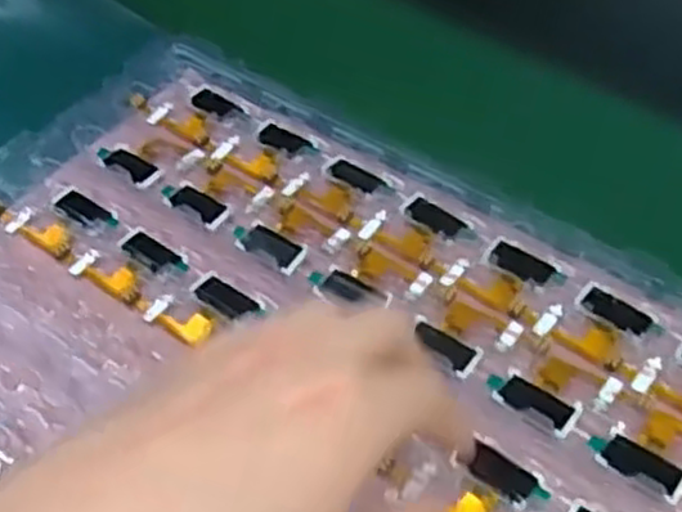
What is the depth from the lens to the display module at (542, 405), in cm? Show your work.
Edge pixels: (502, 383), (574, 425)
Real size across the line of sight ≈ 3.3 cm
Size in pixels = √((574 − 502)² + (425 − 383)²) = 83 px
Focal length ≈ 910 px
Depth = focal length × real size / size in pixels = 910 × 3.3 / 83 = 36.2 cm
